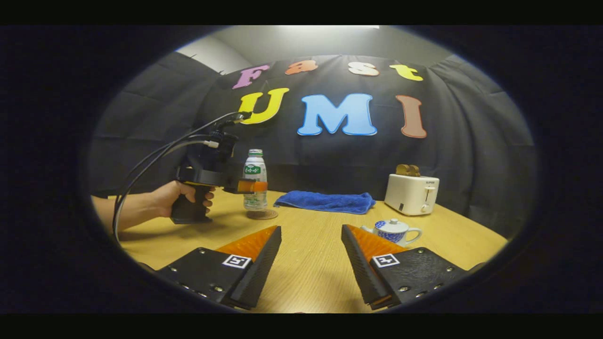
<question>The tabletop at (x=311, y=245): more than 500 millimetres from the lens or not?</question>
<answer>no</answer>
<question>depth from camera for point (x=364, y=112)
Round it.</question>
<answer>58 centimetres</answer>
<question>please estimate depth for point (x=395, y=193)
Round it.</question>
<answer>51 centimetres</answer>
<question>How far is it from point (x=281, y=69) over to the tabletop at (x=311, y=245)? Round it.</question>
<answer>107 centimetres</answer>
